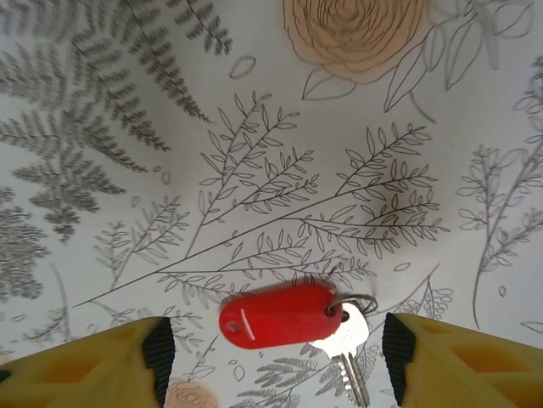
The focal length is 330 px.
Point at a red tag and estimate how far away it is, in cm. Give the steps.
Pixel: (289, 314)
Endpoints: (220, 327), (340, 307)
Size in the image = √((340 − 220)² + (327 − 307)²) = 122 px
Real size ≈ 4.8 cm
Distance = focal length × real size / size in the image = 330 × 4.8 / 122 = 13.0 cm
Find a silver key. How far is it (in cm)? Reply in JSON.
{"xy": [340, 346], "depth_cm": 12.9}
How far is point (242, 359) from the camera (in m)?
0.141
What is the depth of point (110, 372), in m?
0.063
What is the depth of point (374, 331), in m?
0.125
